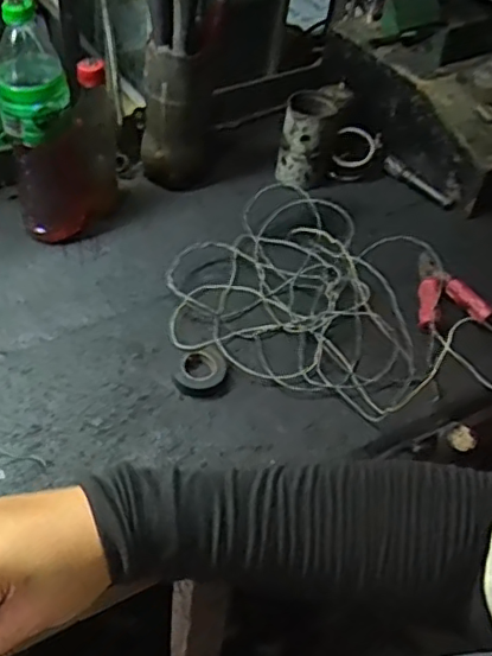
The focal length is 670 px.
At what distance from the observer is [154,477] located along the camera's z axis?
34.3 cm

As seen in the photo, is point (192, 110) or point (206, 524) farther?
point (192, 110)

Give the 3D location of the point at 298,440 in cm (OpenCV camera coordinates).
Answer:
(5.2, 11.7, 69.3)

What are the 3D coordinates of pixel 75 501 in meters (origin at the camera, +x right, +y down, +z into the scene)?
(-0.085, 0.087, 0.321)

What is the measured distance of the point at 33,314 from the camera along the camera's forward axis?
2.554 feet

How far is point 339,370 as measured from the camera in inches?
30.02

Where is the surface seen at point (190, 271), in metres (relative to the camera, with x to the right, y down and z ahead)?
(-0.071, -0.068, 0.844)

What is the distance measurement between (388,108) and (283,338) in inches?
16.61

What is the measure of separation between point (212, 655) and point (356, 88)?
2.858ft

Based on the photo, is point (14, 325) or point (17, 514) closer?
point (17, 514)

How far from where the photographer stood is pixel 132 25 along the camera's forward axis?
1062 millimetres

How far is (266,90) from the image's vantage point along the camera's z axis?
3.829 ft

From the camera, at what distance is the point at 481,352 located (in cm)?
76.4

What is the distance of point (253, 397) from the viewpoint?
73.5 centimetres

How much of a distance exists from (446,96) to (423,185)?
0.111 meters

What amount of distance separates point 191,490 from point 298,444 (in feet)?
1.190

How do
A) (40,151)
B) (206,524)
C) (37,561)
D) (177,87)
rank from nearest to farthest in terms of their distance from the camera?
1. (37,561)
2. (206,524)
3. (40,151)
4. (177,87)

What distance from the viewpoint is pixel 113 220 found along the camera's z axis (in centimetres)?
92.9

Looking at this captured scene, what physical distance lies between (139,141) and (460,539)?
0.771 meters

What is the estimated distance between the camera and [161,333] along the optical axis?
762 millimetres

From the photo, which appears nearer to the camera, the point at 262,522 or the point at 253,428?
the point at 262,522

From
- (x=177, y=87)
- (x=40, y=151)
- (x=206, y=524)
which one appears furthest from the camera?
(x=177, y=87)

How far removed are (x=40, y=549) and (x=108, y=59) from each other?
0.727 metres
